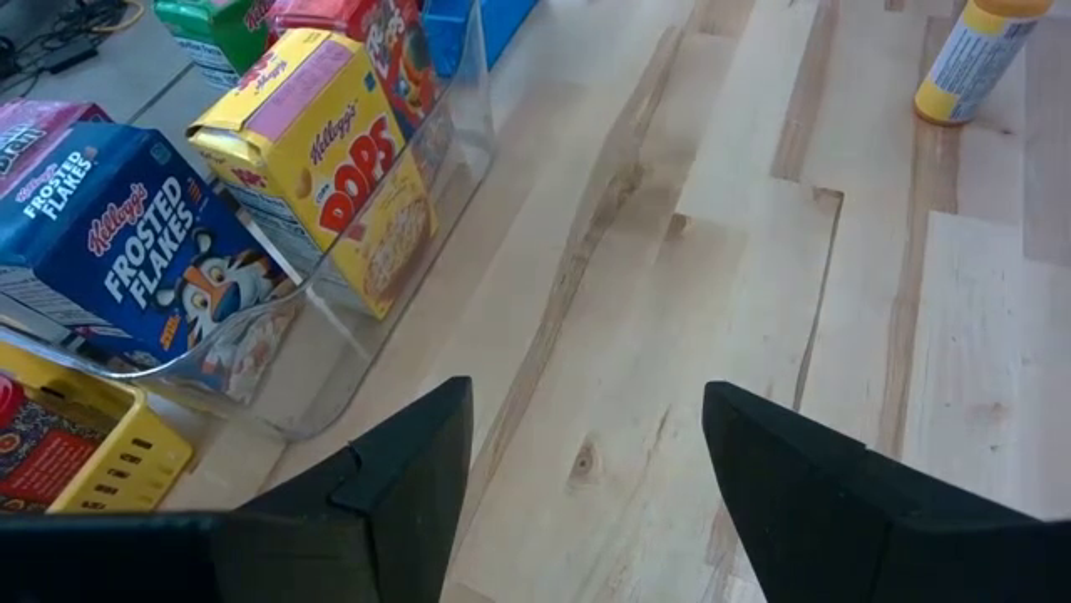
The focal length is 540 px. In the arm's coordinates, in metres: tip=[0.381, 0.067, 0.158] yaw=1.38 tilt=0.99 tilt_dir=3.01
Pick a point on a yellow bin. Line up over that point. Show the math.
Yellow bin: pixel (128, 474)
Spot straight below the gripper: (597, 560)
Offset right in the image ≈ -0.205 m
Offset up in the image ≈ 0.033 m
Image right, in the arm's axes = (cos(yaw), sin(yaw)) = (cos(1.38), sin(1.38)) = (0.190, 0.982)
Image up, in the arm's axes = (-sin(yaw), cos(yaw)) = (-0.982, 0.190)
Move = offset right · image right + offset up · image up = -0.205 · (0.190, 0.982) + 0.033 · (-0.982, 0.190) = (-0.071, -0.195) m
New position = tip + move = (0.381, 0.067) + (-0.071, -0.195) = (0.310, -0.128) m
Length of the move = √((-0.071)² + (-0.195)²) = 0.208 m
Lined up before the move (within 0.02 m)? 0.208 ≥ 0.02, so no
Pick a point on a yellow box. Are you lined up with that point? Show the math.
Yellow box: pixel (298, 143)
Spot straight below the gripper: (597, 560)
Offset right in the image ≈ -0.107 m
Offset up in the image ≈ 0.128 m
Image right, in the arm's axes = (cos(yaw), sin(yaw)) = (cos(1.38), sin(1.38)) = (0.190, 0.982)
Image up, in the arm's axes = (-sin(yaw), cos(yaw)) = (-0.982, 0.190)
Move = offset right · image right + offset up · image up = -0.107 · (0.190, 0.982) + 0.128 · (-0.982, 0.190) = (-0.146, -0.081) m
New position = tip + move = (0.381, 0.067) + (-0.146, -0.081) = (0.235, -0.014) m
Length of the move = √((-0.146)² + (-0.081)²) = 0.167 m
Lined up (within 0.02 m)? 0.167 ≥ 0.02, so no
